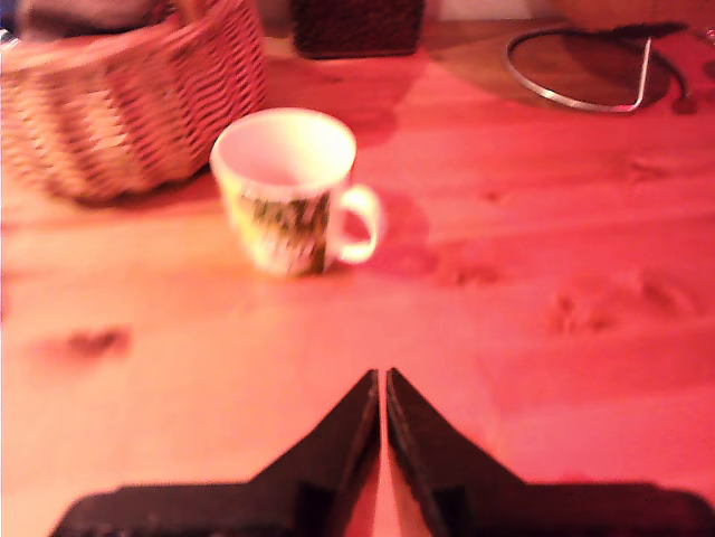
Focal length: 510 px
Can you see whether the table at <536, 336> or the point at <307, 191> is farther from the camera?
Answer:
The table at <536, 336>
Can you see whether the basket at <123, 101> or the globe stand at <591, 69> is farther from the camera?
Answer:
The globe stand
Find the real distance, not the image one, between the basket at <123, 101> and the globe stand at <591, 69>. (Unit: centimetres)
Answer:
47.8 cm
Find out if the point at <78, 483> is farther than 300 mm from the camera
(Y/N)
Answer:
N
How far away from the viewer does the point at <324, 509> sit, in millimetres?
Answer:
68 mm
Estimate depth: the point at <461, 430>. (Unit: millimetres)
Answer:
271 mm
